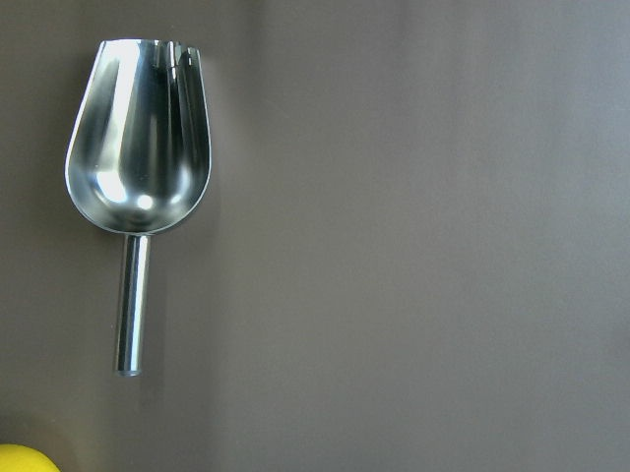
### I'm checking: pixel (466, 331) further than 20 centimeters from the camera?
Yes

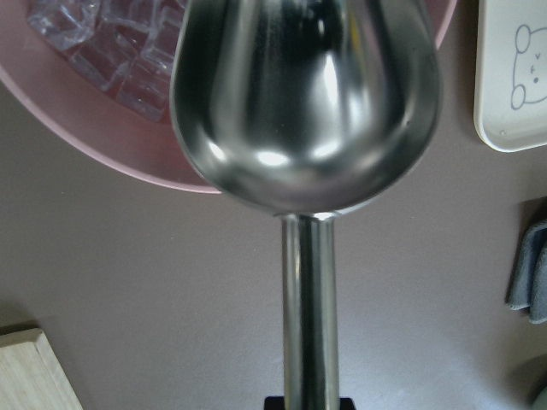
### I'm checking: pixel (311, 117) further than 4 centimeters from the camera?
Yes

